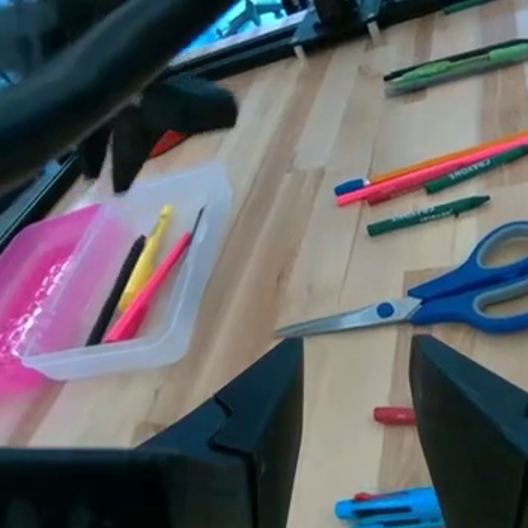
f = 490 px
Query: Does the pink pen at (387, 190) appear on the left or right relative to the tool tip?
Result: Right
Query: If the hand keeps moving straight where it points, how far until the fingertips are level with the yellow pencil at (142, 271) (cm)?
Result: 30.2 centimetres
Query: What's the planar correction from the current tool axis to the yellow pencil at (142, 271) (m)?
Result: 0.161 metres left; 0.086 metres down
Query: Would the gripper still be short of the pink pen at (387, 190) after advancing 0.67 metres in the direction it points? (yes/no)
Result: No
